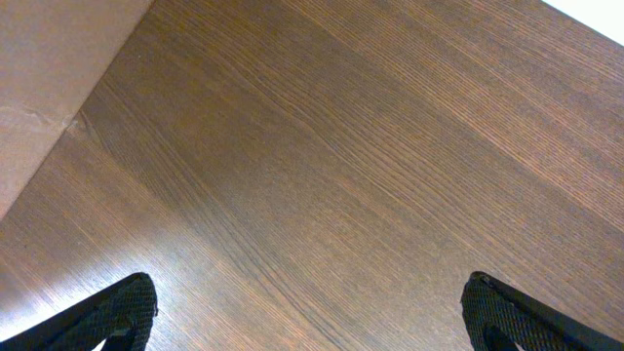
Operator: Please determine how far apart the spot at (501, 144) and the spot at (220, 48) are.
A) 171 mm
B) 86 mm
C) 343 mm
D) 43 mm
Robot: C
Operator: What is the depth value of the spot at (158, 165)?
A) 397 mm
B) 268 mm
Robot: A
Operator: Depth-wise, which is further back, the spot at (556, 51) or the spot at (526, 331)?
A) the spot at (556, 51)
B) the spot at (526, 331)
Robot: A
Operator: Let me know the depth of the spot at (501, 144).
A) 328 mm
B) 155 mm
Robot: A
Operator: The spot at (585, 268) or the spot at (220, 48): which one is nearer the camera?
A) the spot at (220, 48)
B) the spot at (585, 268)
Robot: B
